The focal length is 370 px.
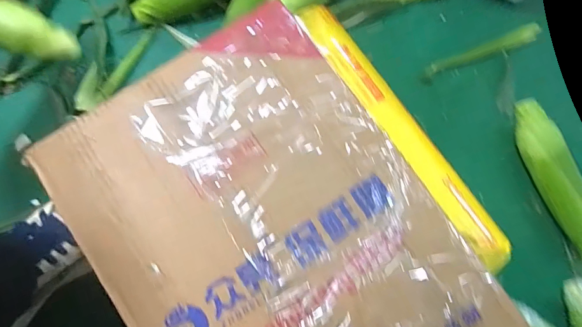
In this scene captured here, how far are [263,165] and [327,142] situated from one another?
0.068 m

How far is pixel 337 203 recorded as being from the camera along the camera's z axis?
13.99 inches

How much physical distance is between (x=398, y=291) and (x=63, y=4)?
2.137 ft

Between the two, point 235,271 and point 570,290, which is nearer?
point 235,271

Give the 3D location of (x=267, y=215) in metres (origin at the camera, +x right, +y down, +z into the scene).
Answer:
(-0.022, 0.050, 0.349)

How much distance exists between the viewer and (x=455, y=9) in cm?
60.1

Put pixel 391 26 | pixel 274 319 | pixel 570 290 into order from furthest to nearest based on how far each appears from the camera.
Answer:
1. pixel 391 26
2. pixel 570 290
3. pixel 274 319

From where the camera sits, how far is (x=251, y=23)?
1.250ft

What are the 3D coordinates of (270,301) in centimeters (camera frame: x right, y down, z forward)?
(-1.8, 12.6, 33.8)

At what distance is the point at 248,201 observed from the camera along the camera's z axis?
0.351m

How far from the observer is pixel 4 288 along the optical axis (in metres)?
0.407

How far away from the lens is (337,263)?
34.5 cm

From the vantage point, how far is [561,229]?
52.7cm

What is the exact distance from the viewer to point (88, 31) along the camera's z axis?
59.2 cm

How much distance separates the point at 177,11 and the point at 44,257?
1.303ft

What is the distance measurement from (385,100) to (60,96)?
19.67 inches

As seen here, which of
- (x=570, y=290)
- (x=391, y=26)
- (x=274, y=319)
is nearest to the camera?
(x=274, y=319)

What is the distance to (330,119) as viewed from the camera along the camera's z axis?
370 mm

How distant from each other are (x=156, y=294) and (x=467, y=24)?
1.945 feet

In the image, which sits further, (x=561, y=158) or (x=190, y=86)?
(x=561, y=158)

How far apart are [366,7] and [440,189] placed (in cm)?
32.1

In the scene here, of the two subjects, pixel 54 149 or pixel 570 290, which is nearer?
pixel 54 149

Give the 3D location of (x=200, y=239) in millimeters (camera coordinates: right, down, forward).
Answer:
(-85, 71, 346)
